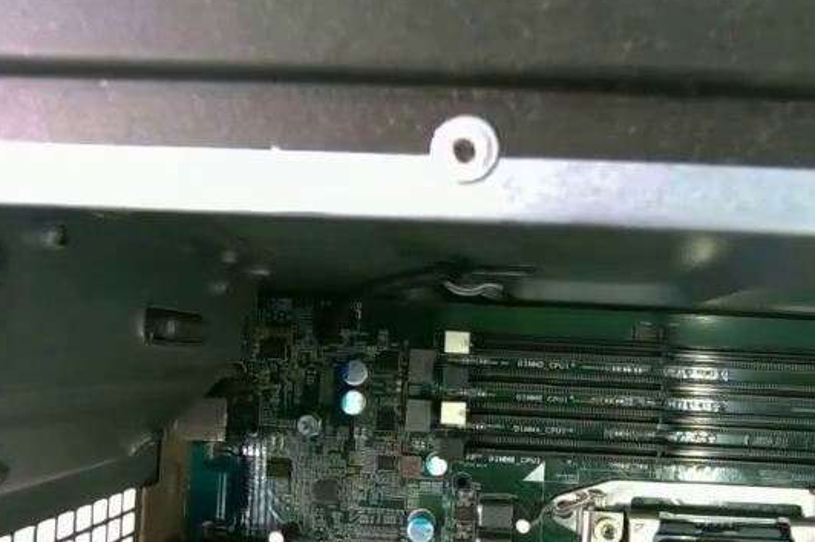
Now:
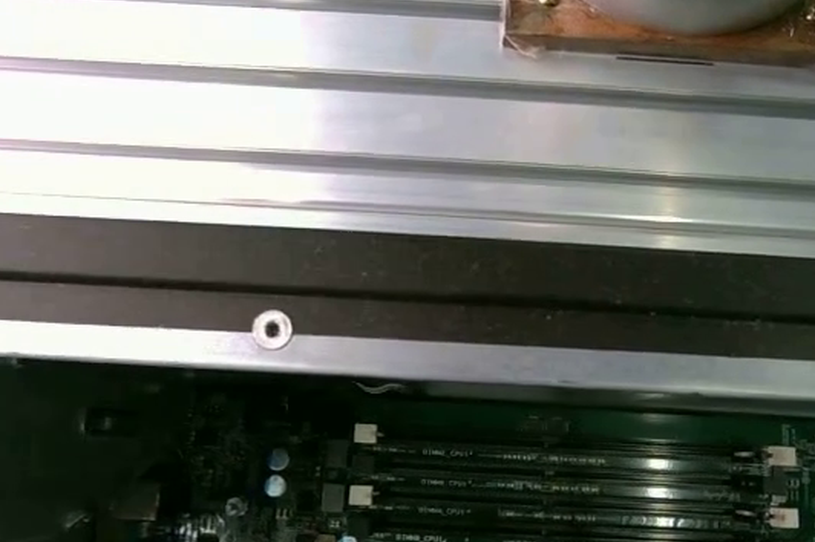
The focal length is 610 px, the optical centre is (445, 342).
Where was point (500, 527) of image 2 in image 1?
[606, 448]
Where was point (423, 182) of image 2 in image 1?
hidden
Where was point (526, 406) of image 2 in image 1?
[637, 311]
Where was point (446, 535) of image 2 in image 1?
[545, 456]
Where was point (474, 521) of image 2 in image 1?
[577, 441]
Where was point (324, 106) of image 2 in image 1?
out of view
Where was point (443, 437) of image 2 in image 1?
[541, 346]
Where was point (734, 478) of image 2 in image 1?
out of view
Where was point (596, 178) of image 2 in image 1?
hidden
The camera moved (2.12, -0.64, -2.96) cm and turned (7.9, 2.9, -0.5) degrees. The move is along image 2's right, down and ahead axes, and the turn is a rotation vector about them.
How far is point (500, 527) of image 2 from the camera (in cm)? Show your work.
Match in image 1: (606, 448)
Lens distortion: small
Corrected for the turn = (606, 448) rotated by (-7.9, -2.9, 0.5) degrees = (577, 537)
Shift in x = 577 − 500 = 77 px
Pixels from centre = 577 − 445 = 132 px
Depth = (focal length × move right − pixels from centre × move ahead) ÷ shift = (610 × 2.12 − 132 × (-2.96)) ÷ 77 = (1293.2 − (-390.72)) ÷ 77 = 1683.92 ÷ 77 = 21.9 cm
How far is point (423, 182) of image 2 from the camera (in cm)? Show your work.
Match in image 1: hidden, so can't triangulate
Estimated depth ≈ 26.2 cm
